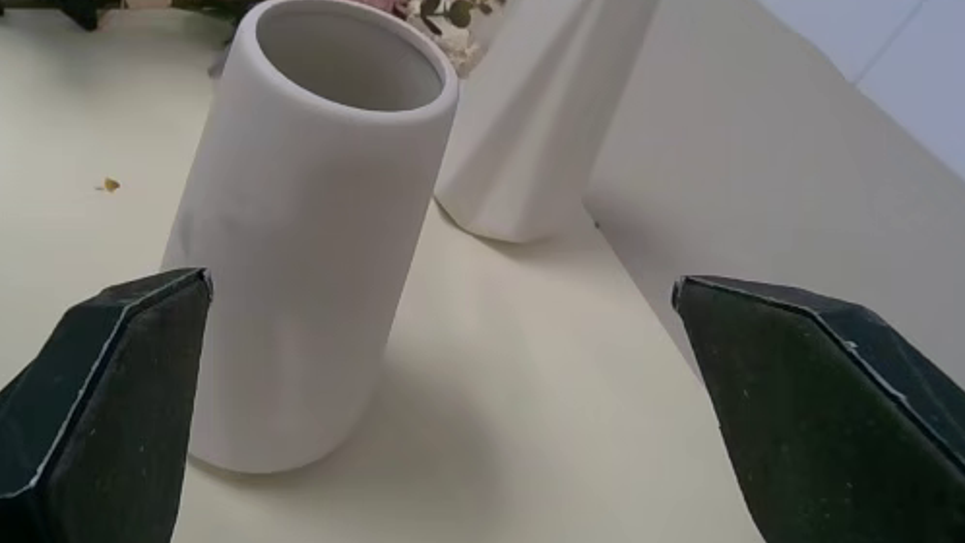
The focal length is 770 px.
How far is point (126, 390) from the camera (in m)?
0.071
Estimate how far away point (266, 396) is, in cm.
22.0
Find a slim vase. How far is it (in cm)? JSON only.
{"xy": [324, 140], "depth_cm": 17.7}
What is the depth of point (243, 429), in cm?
22.6
